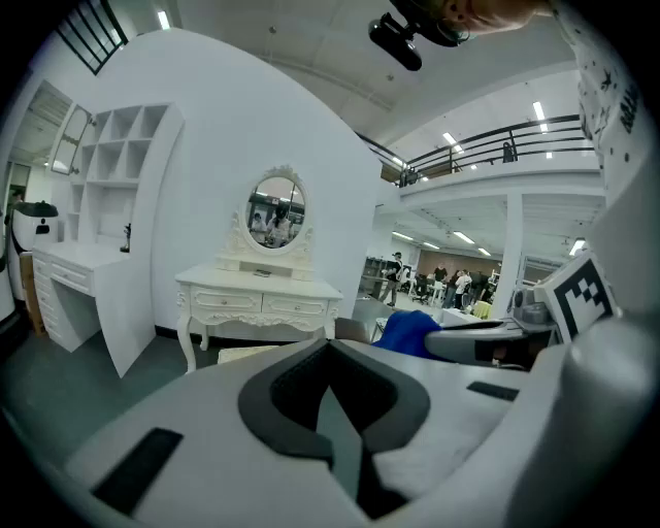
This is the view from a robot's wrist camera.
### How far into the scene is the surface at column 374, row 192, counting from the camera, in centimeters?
The depth is 144.4 cm.

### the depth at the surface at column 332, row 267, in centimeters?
It's 136.5 cm away.

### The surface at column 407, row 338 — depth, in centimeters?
That's 16.1 cm.

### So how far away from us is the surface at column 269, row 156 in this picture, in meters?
About 1.021 m.

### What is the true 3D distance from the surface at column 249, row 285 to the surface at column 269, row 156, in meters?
Close to 0.976 m.

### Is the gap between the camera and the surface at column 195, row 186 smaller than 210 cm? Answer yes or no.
Yes

